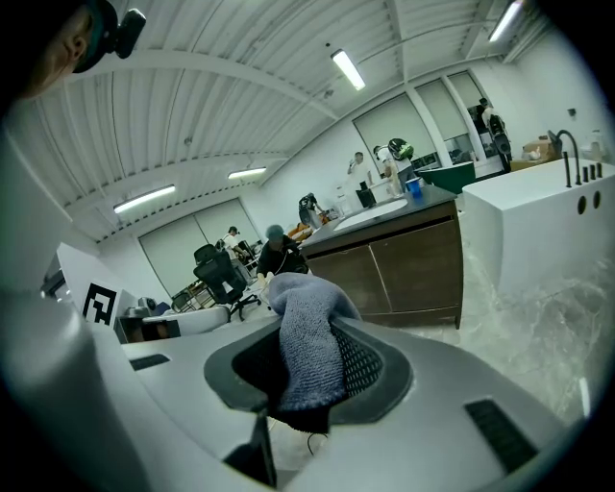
Could you estimate how far the bunched blue-grey cloth at pixel (299, 323) is from the camera?
(A) 23.3 cm
(B) 8.0 cm
(C) 13.7 cm
(D) 39.7 cm
-> (B) 8.0 cm
What's the z-distance of point (189, 135) from the camera?
(A) 309.2 cm
(B) 79.1 cm
(C) 156.4 cm
(D) 40.0 cm
-> (C) 156.4 cm
Is point (213, 317) less than 6.3 cm out from the lens?
(A) No
(B) Yes
-> (A) No
From this vantage point, how far off is point (295, 328)?
(A) 4.6 cm
(B) 2.7 cm
(C) 7.9 cm
-> (C) 7.9 cm
